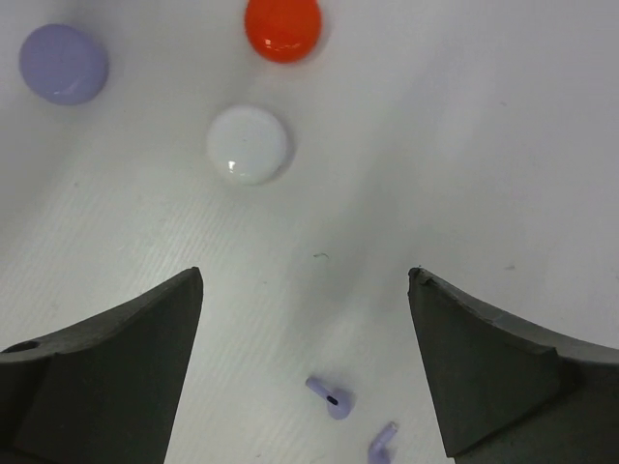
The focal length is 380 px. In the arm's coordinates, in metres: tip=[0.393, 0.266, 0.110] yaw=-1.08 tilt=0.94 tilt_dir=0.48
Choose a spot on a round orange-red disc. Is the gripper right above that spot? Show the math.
Round orange-red disc: pixel (282, 28)
Spot straight below the gripper: (303, 267)
Gap right in the image ≈ -0.013 m
Gap up in the image ≈ 0.145 m
Image right, in the arm's axes = (cos(yaw), sin(yaw)) = (cos(-1.08), sin(-1.08)) = (0.471, -0.882)
Image up, in the arm's axes = (-sin(yaw), cos(yaw)) = (0.882, 0.471)
Move = gap right × image right + gap up × image up = -0.013 × (0.471, -0.882) + 0.145 × (0.882, 0.471) = (0.122, 0.080) m
New position = tip + move = (0.393, 0.266) + (0.122, 0.080) = (0.515, 0.346) m
Length of the move = √(0.122² + 0.080²) = 0.146 m
Lined up (within 0.02 m)? 0.146 ≥ 0.02, so no
